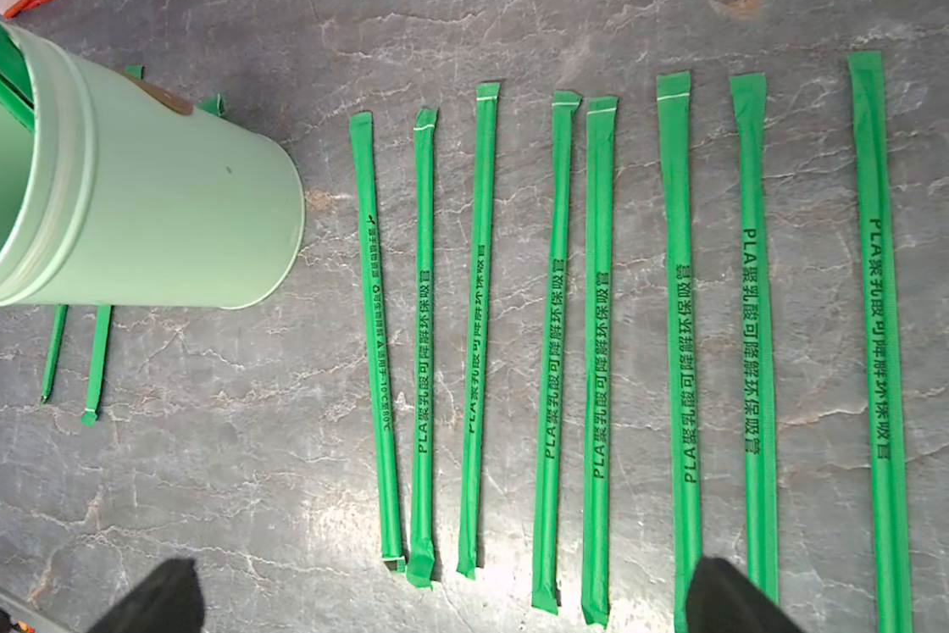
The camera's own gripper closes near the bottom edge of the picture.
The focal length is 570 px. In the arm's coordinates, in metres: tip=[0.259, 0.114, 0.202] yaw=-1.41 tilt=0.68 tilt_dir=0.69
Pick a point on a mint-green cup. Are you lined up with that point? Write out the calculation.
Mint-green cup: pixel (137, 203)
Going straight down, the gripper lands at: (589, 432)
Error right in the picture ≈ -0.170 m
Error up in the picture ≈ 0.091 m
Picture right, in the arm's axes = (cos(yaw), sin(yaw)) = (cos(-1.41), sin(-1.41)) = (0.160, -0.987)
Picture up, in the arm's axes = (-sin(yaw), cos(yaw)) = (0.987, 0.160)
Move = error right * picture right + error up * picture up = -0.170 * (0.160, -0.987) + 0.091 * (0.987, 0.160) = (0.063, 0.182) m
Target = tip + move = (0.259, 0.114) + (0.063, 0.182) = (0.322, 0.296) m
Length of the move = sqrt(0.063^2 + 0.182^2) = 0.193 m
Lined up (within 0.02 m)? 0.193 >= 0.02, so no
